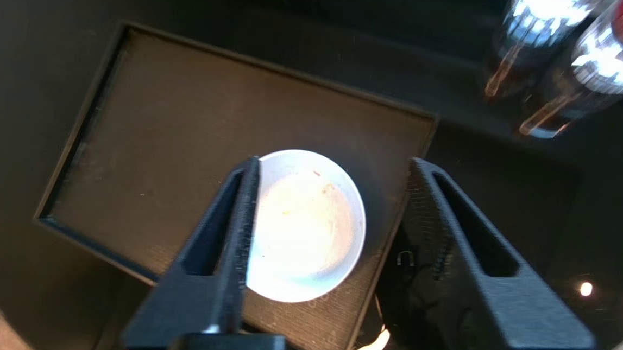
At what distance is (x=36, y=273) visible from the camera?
387 millimetres

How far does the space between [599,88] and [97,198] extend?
479 mm

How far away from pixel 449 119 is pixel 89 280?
405 mm

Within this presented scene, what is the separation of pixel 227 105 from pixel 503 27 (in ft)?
0.897

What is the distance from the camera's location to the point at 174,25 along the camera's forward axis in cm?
41.5

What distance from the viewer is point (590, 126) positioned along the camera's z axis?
30.2cm

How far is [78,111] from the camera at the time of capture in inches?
16.40

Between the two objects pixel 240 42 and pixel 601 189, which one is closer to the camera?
pixel 601 189

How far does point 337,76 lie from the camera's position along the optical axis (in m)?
0.361

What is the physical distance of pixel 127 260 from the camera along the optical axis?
0.361 m

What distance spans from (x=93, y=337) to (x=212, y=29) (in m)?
0.358

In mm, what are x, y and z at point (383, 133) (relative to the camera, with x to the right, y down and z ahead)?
(67, -39, 329)

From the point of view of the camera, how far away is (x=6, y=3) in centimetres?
47.2

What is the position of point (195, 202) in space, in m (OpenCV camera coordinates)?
(-0.118, 0.029, 0.356)

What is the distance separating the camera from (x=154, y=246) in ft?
1.172

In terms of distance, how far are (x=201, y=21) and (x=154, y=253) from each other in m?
0.266

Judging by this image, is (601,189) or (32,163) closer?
(601,189)

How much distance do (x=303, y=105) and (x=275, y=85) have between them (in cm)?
3.9

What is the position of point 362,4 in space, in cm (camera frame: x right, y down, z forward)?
(5.3, -17.9, 37.0)

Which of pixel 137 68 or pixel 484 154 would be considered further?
pixel 137 68

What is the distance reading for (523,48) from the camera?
30.5cm
